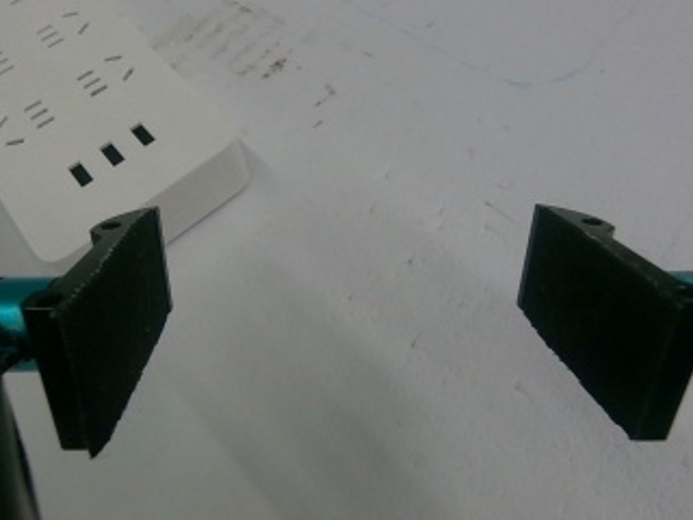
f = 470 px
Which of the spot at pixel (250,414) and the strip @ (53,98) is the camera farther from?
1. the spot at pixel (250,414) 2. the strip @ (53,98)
2. the strip @ (53,98)
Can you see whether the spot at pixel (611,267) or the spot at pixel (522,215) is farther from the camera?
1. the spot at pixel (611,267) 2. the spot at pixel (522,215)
2. the spot at pixel (522,215)
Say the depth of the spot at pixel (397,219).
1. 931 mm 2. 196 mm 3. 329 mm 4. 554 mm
2. 196 mm
